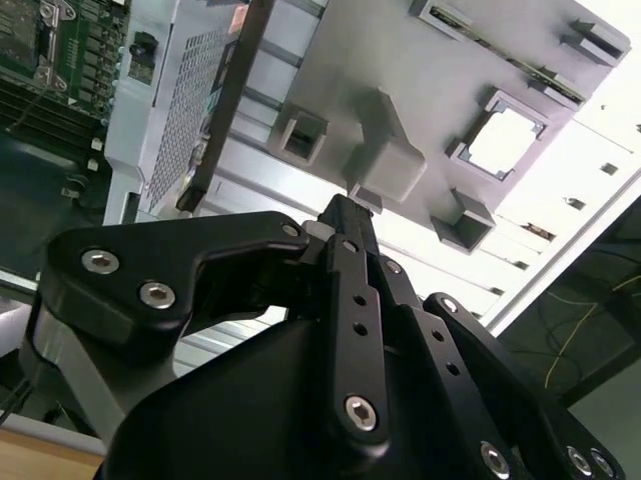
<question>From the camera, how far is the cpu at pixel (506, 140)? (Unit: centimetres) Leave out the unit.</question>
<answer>32.2</answer>
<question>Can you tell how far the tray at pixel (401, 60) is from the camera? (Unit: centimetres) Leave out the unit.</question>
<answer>30.8</answer>
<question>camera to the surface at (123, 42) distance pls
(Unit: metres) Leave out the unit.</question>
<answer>0.297</answer>
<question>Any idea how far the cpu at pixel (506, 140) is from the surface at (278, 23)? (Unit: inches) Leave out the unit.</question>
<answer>8.0</answer>
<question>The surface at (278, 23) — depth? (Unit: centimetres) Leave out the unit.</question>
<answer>30.2</answer>
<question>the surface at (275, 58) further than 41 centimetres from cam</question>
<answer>No</answer>
